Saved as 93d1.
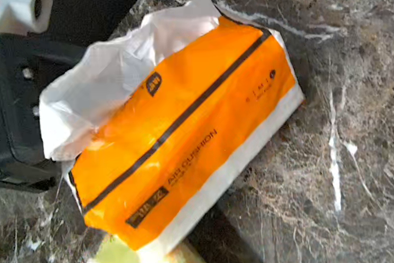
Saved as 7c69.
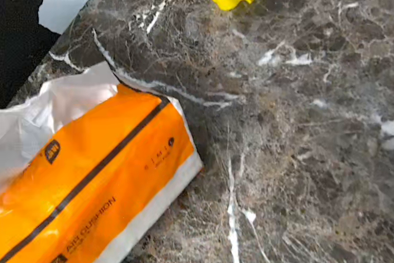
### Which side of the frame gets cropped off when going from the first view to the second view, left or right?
left

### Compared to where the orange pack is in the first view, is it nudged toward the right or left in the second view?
left

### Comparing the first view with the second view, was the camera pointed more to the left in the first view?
yes

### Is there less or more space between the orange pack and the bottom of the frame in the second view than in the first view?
less

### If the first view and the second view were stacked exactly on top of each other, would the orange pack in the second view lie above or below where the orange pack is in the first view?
below

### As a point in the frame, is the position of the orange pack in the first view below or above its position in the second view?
above

